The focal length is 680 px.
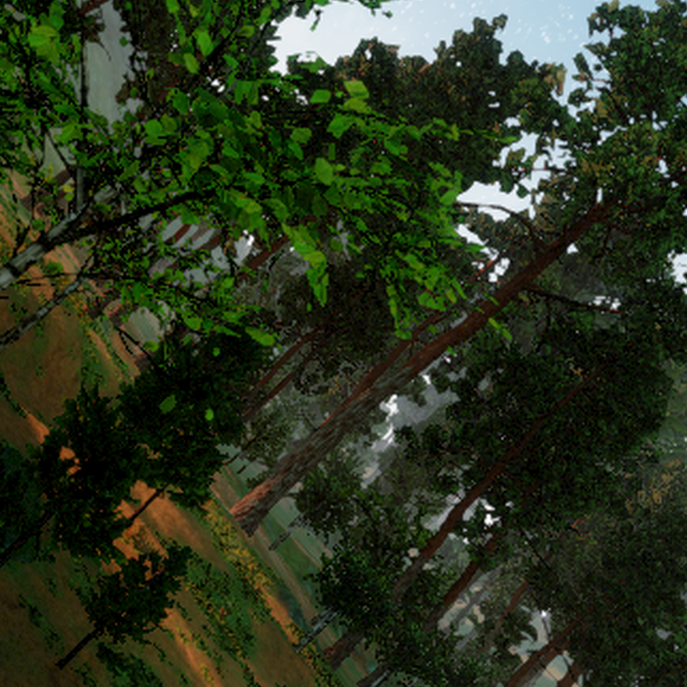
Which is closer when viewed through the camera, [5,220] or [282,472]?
[5,220]

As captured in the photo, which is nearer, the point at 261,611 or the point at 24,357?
the point at 24,357

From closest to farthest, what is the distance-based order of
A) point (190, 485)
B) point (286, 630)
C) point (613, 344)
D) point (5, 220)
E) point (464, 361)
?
point (190, 485)
point (5, 220)
point (286, 630)
point (613, 344)
point (464, 361)

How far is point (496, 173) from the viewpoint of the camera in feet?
149

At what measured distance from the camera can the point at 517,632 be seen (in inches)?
2064

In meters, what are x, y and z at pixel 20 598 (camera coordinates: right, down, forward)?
(-7.68, 5.95, 16.03)

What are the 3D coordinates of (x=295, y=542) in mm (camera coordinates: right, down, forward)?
(-4533, 16611, 60837)

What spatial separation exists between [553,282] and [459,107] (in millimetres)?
20198

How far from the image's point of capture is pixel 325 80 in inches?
1613

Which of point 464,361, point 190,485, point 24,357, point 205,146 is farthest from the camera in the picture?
point 464,361

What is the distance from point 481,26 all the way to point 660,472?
47090 millimetres

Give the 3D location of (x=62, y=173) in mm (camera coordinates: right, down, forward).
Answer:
(-19831, -11987, 44824)

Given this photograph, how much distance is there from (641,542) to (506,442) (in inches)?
503

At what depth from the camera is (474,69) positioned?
4974 centimetres

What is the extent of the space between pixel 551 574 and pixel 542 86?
1313 inches

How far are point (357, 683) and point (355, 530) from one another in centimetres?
2094

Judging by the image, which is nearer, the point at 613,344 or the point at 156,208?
the point at 156,208

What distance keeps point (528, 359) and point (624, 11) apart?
20.7 m

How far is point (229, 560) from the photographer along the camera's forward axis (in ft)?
114

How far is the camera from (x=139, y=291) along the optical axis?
12251mm

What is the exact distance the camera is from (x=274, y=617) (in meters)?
33.8

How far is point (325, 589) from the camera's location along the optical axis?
1340 inches

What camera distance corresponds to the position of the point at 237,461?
75.4 metres
